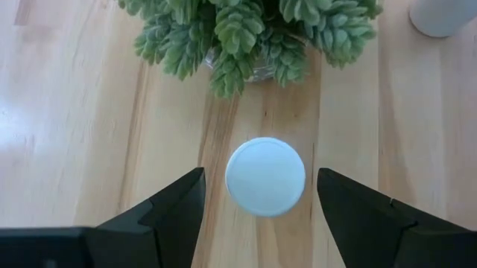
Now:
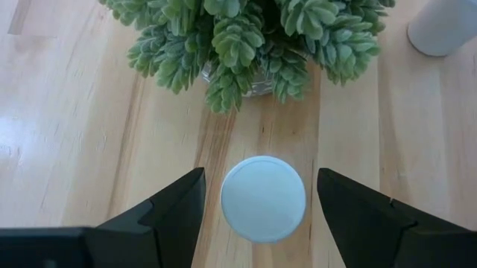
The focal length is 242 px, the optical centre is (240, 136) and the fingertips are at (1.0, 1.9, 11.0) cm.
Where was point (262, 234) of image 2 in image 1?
[265, 209]
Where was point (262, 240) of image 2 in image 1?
[265, 214]
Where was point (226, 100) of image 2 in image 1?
[229, 85]
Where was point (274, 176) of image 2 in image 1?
[275, 156]
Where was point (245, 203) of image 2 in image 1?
[249, 181]
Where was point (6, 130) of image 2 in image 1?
[20, 119]
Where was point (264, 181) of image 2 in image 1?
[266, 160]
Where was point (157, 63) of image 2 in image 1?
[163, 51]
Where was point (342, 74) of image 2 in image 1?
[339, 58]
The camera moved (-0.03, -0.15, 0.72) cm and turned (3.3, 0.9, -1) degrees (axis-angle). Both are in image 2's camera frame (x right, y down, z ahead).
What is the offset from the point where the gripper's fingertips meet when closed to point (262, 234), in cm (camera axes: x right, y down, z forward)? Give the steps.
Match in image 1: (265, 209)
Lens distortion: small
Without the rotation = (265, 209) rotated by (-3.3, -0.9, 1) degrees = (260, 225)
Parallax in y = 225 − 234 = -9 px, too small to triangulate
Estimated depth ≈ 10.0 cm
Right of the camera = (x − centre x) × depth ÷ focal length = (262 − 240) × 10.0 ÷ 242 = 0.9 cm
Down from the camera = (y − centre y) × depth ÷ focal length = (234 − 136) × 10.0 ÷ 242 = 4.0 cm
From the fingertips = (right, down, depth) − fingertips = (0.9, 4.0, 10.0) − (1.0, 1.9, 11.0) = (-0.1, 2.1, -1.0) cm
Between the fingers? maybe
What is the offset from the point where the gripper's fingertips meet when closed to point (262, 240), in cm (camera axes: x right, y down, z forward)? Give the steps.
Match in image 1: (265, 214)
Lens distortion: small
Without the rotation = (265, 214) rotated by (-3.3, -0.9, 1) degrees = (260, 230)
Parallax in y = 230 − 240 = -10 px
Pixels from centre = 230 − 136 = 94 px
Depth = (focal length × move down − pixels from centre × move ahead) ÷ parallax = (242 × (-0.15) − 94 × 0.72) ÷ (-10) = (-36.3 − 67.68) ÷ (-10) = -103.98 ÷ (-10) = 10.4 cm
Right of the camera = (x − centre x) × depth ÷ focal length = (262 − 240) × 10.4 ÷ 242 = 0.9 cm
Down from the camera = (y − centre y) × depth ÷ focal length = (240 − 136) × 10.4 ÷ 242 = 4.5 cm
From the fingertips = (right, down, depth) − fingertips = (0.9, 4.5, 10.4) − (1.0, 1.9, 11.0) = (-0.1, 2.6, -0.6) cm
Between the fingers? no
